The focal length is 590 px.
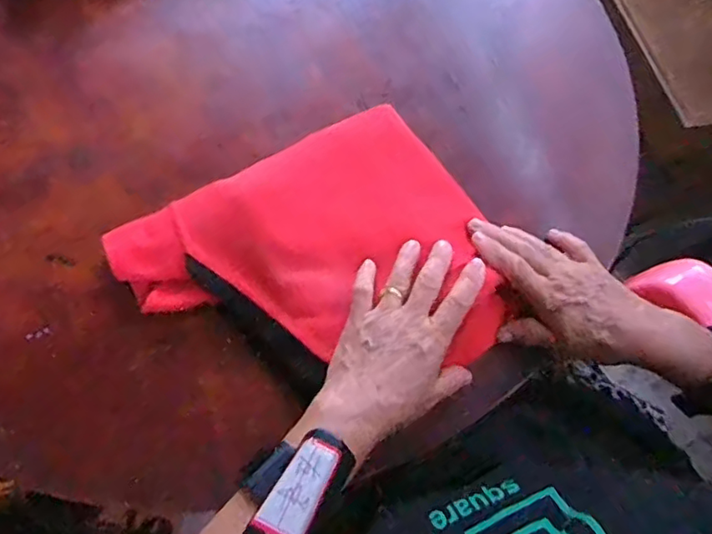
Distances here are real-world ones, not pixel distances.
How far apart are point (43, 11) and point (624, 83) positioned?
0.59 m

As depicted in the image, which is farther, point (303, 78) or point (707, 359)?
point (303, 78)

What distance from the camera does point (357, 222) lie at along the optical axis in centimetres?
48.8

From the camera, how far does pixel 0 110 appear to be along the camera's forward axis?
1.819ft

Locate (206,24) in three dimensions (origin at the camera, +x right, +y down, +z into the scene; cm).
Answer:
(-15.3, -24.8, 60.0)

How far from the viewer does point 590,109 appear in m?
0.59

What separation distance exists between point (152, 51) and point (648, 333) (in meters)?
0.52

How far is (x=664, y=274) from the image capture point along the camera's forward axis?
50.3 centimetres

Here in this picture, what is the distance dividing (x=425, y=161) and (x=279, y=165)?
126 millimetres

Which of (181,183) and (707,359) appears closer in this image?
(707,359)

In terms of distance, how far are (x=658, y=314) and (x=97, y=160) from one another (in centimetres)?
49.8

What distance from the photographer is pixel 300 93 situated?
1.884 feet

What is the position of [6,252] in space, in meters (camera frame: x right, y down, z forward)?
(-0.296, -0.012, 0.496)

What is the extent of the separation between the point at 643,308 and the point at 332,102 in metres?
0.33

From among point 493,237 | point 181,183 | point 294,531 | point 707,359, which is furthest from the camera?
point 181,183

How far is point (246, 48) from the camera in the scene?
59.1 cm

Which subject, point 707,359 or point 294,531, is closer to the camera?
point 294,531

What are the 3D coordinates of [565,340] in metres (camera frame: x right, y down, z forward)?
(0.160, 0.056, 0.446)

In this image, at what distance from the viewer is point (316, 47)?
604mm

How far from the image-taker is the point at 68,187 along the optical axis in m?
0.53

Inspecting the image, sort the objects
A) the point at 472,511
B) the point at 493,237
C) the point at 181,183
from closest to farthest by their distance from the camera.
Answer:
the point at 472,511
the point at 493,237
the point at 181,183

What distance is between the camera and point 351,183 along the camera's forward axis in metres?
0.50

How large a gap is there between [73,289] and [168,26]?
28.9 centimetres
